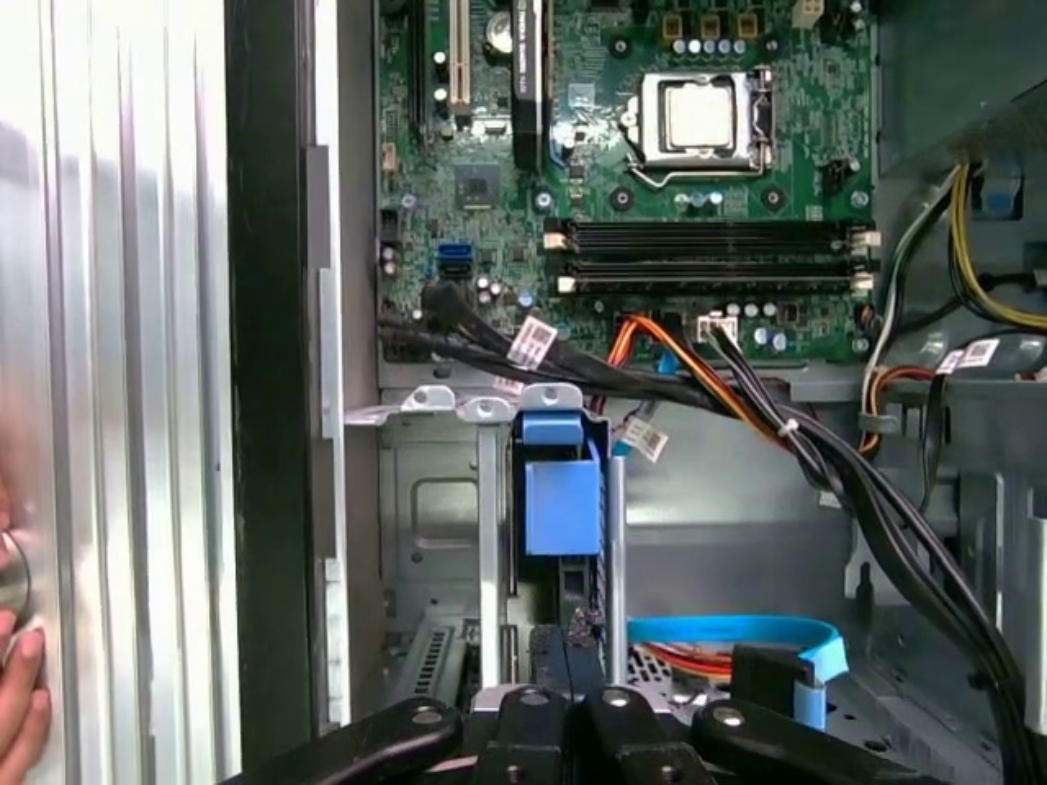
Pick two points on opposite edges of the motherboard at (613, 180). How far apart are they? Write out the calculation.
True span ≈ 24.4 cm
Endpoints: (380, 180), (874, 180)
Span in pixels = 874 - 380 = 494 px
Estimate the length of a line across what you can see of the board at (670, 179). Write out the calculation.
True span ≈ 24.3 cm
Endpoints: (382, 178), (875, 181)
Span in pixels = √((875 - 382)² + (181 - 178)²) = 493 px
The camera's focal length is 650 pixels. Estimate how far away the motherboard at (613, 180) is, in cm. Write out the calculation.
Distance from the camera = focal length · true span / span in pixels = 650 · 24.4 / 494 = 32.1 cm
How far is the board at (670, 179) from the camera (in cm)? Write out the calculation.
Distance from the camera = focal length · true span / span in pixels = 650 · 24.3 / 493 = 32.0 cm
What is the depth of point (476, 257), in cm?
31.6
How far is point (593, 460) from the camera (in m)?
0.184
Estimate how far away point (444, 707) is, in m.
0.108
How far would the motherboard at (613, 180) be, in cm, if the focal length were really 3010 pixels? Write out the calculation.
Distance from the camera = focal length · true span / span in pixels = 3010 · 24.4 / 494 = 148.7 cm
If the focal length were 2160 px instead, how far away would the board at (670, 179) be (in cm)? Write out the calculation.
Distance from the camera = focal length · true span / span in pixels = 2160 · 24.3 / 493 = 106.5 cm
